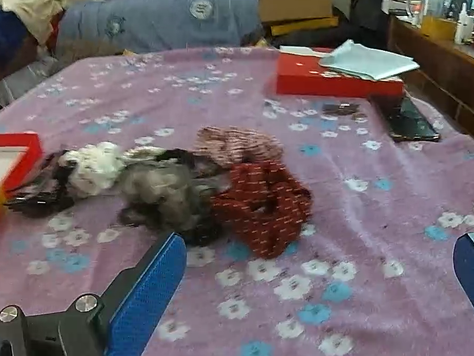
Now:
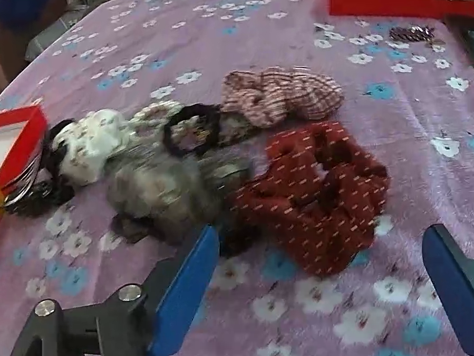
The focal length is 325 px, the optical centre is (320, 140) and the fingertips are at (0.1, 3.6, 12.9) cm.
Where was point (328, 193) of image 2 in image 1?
[270, 201]
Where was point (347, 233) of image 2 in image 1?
[282, 225]
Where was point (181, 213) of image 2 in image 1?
[178, 200]
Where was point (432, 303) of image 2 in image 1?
[343, 276]
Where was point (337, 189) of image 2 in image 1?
[276, 198]
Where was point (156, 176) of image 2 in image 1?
[164, 174]
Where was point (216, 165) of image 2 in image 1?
[194, 184]
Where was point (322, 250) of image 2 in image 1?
[266, 237]
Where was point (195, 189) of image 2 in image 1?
[189, 186]
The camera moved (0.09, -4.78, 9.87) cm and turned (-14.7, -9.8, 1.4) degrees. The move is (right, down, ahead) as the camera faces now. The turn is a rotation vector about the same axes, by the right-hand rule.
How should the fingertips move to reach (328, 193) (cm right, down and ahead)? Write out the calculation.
In image 1: (270, 201)
Lens distortion: small
With the camera's turn undone = (270, 201) rotated by (14.7, 9.8, -1.4) degrees = (327, 117)
Shift in y = 117 - 193 = -76 px
Pixels from centre = 117 - 140 = -23 px
Depth = (focal length * move down - pixels from centre * move ahead) / shift = (325 * (-4.78) - (-23) * 9.87) / (-76) = (-1553.5 - (-227.01)) / (-76) = -1326.49 / (-76) = 17.5 cm
Right of the camera = (x - centre x) * depth / focal length = (328 - 320) * 17.5 / 325 = 0.4 cm
Down from the camera = (y - centre y) * depth / focal length = (193 - 140) * 17.5 / 325 = 2.9 cm
From the fingertips = (right, down, depth) - fingertips = (0.4, 2.9, 17.5) - (0.1, 3.6, 12.9) = (0.3, -0.7, 4.6) cm
Would closing now pinch that exact spot? no
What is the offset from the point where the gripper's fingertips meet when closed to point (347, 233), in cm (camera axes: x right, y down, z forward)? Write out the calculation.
In image 1: (282, 225)
Lens distortion: small
With the camera's turn undone = (282, 225) rotated by (14.7, 9.8, -1.4) degrees = (339, 140)
Shift in y = 140 - 233 = -93 px
Pixels from centre = 140 - 140 = 0 px
Depth = (focal length * move down - pixels from centre * move ahead) / shift = (325 * (-4.78) - 0 * 9.87) / (-93) = (-1553.5 - 0) / (-93) = -1553.5 / (-93) = 16.7 cm
Right of the camera = (x - centre x) * depth / focal length = (347 - 320) * 16.7 / 325 = 1.4 cm
Down from the camera = (y - centre y) * depth / focal length = (233 - 140) * 16.7 / 325 = 4.8 cm
From the fingertips = (right, down, depth) - fingertips = (1.4, 4.8, 16.7) - (0.1, 3.6, 12.9) = (1.3, 1.2, 3.8) cm
Would closing now pinch that exact spot? no
